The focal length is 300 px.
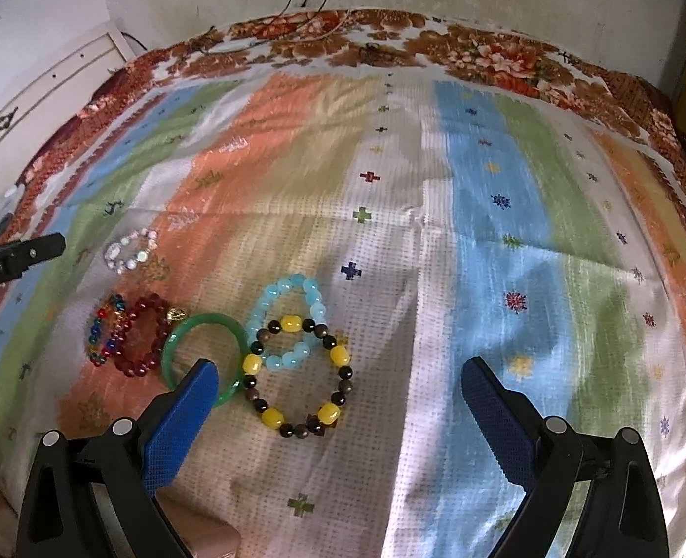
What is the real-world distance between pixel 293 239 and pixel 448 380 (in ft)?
0.56

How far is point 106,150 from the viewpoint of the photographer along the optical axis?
0.42m

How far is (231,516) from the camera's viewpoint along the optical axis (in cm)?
14.2

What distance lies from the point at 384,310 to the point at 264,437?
123mm

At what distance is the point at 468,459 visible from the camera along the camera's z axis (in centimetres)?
15.7

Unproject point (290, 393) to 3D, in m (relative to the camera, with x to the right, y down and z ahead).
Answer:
(-0.035, 0.077, 0.191)

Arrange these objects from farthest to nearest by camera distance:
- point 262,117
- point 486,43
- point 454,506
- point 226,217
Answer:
point 486,43 > point 262,117 > point 226,217 > point 454,506

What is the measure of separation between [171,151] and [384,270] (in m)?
0.38

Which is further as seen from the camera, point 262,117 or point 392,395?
point 262,117

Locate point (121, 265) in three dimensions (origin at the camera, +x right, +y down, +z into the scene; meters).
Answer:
(-0.234, -0.014, 0.258)

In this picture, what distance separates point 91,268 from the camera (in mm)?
259

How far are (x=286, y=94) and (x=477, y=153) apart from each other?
0.33 meters

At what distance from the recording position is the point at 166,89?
56.1 centimetres

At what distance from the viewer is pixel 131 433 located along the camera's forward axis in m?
0.06

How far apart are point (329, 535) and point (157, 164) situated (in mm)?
449

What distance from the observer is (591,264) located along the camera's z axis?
0.777ft

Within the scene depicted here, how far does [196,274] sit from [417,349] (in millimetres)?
195

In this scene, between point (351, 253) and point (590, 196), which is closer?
point (351, 253)

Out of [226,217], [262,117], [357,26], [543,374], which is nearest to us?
[543,374]

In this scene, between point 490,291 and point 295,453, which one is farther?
point 490,291

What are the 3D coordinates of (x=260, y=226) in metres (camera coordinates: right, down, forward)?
(-0.077, -0.049, 0.273)

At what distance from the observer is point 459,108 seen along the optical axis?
0.41 meters

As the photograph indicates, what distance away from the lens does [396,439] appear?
16.8cm
